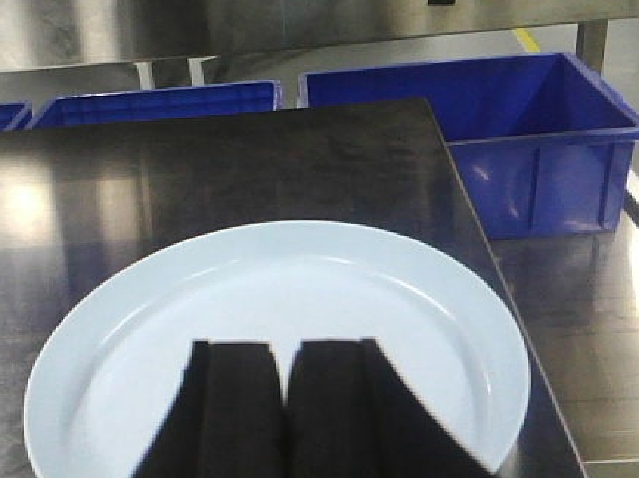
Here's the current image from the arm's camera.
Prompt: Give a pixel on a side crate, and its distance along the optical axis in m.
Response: <515, 143>, 1.043 meters

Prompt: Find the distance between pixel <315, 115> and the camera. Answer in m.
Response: 0.527

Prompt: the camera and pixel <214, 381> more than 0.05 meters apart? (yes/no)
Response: yes

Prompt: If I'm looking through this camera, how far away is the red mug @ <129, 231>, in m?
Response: no red mug in view

